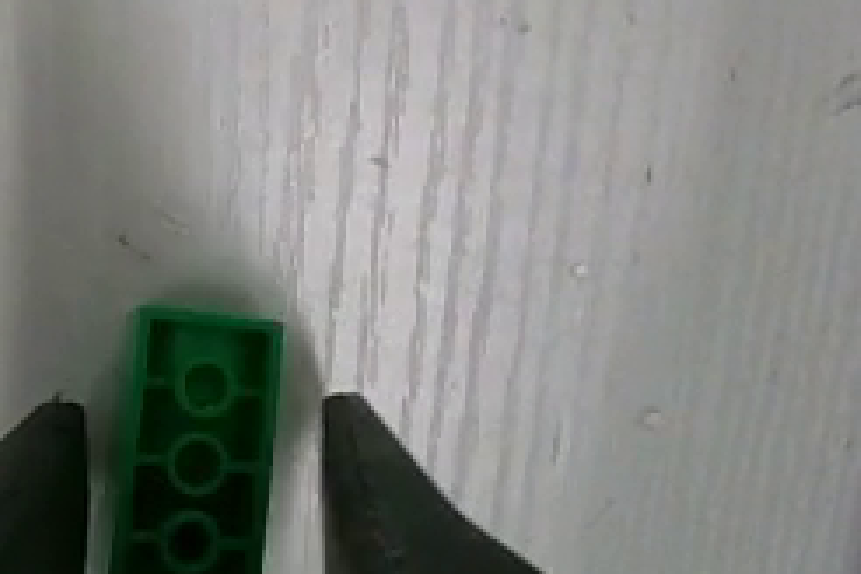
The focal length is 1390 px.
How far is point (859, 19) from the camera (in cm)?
15.8
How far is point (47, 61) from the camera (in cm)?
14.4
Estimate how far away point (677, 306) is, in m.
0.163
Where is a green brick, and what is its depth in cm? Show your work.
Position in the image: (194, 470)
Opposite edges: (120, 458), (270, 471)
Apparent span = sqrt((270 - 120)^2 + (471 - 458)^2) = 151 px
Real span: about 1.6 cm
Depth = focal length * real span / apparent span = 1390 * 1.6 / 151 = 14.7 cm
